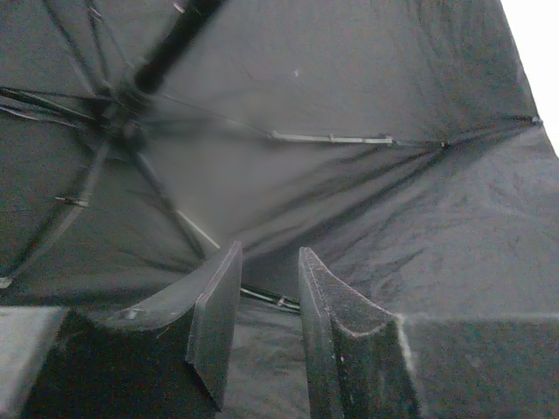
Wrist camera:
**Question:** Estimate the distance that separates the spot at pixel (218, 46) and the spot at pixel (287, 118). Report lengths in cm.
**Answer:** I'd say 11.3 centimeters.

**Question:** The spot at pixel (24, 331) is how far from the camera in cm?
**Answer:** Around 3.3 centimeters.

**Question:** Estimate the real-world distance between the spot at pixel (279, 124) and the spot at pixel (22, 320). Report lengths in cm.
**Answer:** Straight line: 40.7 centimeters.

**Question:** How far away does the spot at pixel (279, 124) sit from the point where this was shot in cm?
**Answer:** It's about 42.2 centimeters away.

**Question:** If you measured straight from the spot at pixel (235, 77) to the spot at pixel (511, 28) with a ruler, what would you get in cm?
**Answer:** approx 35.7 centimeters

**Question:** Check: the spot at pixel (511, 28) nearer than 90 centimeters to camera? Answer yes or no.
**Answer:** yes

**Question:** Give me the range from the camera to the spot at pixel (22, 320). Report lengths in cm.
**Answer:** The spot at pixel (22, 320) sits about 3.4 centimeters away.

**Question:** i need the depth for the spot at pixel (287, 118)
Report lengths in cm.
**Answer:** Maybe 42.1 centimeters.

